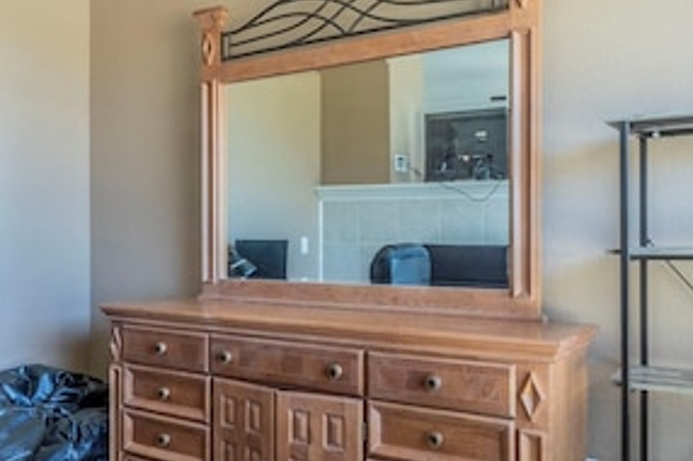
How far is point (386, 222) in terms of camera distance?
8.99 feet

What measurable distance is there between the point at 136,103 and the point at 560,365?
8.25 feet

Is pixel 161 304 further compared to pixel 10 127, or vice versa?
pixel 10 127

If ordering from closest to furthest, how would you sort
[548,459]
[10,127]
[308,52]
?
[548,459] < [308,52] < [10,127]

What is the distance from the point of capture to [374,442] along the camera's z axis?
7.23ft

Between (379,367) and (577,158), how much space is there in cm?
96

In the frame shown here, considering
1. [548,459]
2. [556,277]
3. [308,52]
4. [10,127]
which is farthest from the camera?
[10,127]

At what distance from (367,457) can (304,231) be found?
104 centimetres

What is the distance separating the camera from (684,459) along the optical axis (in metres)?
2.27

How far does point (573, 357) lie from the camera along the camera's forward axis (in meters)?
2.15

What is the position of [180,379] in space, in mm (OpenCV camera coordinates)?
(-629, 560, 2631)

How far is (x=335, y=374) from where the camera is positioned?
226 centimetres

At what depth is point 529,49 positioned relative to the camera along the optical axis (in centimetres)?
242

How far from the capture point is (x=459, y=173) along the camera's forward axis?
2556mm

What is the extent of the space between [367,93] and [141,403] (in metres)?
1.49

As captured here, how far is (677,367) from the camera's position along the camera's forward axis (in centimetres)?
228

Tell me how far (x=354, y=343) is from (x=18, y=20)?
2498 millimetres

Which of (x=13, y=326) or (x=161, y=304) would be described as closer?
(x=161, y=304)

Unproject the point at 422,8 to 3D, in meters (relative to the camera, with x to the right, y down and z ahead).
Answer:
(0.27, -0.82, 2.71)

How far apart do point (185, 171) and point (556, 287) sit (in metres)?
1.83

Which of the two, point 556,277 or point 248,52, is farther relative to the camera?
point 248,52

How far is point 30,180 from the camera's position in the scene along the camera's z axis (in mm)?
3507

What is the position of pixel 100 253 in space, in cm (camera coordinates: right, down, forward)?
(-133, 13, 373)
